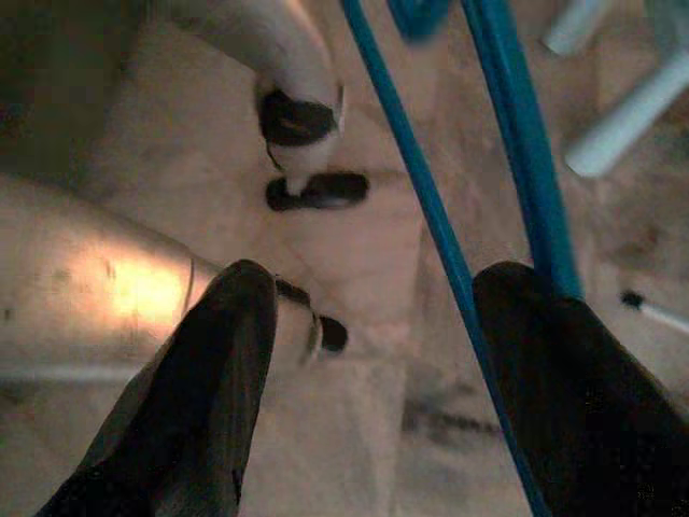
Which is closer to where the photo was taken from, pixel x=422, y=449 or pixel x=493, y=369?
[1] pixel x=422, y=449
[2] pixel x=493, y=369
[2]

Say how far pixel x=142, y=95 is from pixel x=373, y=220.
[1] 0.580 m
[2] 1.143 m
[1]

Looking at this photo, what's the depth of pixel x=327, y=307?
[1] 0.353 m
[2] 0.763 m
[2]

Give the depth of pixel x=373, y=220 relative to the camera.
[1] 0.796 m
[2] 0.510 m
[1]

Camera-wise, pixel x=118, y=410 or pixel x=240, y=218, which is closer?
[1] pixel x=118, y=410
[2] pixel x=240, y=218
[1]

